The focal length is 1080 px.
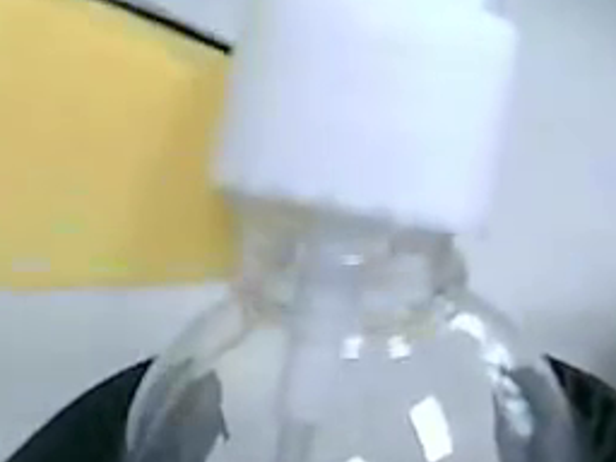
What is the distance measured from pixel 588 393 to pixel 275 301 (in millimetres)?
39

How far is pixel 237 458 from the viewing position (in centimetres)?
9.7

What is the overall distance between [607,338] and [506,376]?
291 mm

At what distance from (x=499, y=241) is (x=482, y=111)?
35.9 centimetres

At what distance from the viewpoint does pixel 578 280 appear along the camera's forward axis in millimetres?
411

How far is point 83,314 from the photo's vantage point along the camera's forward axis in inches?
16.81

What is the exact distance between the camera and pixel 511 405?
0.10 metres

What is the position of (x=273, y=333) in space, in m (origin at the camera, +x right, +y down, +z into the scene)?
(-0.003, 0.009, 0.095)

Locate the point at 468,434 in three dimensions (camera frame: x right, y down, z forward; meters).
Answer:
(0.015, 0.018, 0.098)

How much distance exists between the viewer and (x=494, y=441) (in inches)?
3.89

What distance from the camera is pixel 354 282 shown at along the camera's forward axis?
9.2 centimetres

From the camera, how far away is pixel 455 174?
0.09m

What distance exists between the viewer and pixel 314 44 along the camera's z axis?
0.09 m

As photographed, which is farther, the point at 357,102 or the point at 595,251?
the point at 595,251

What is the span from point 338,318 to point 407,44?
0.02 m

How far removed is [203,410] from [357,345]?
0.053ft

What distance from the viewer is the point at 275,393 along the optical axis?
0.10 meters

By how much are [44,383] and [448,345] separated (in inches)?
12.53

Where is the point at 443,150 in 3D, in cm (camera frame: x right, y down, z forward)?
(1.1, -0.6, 8.5)
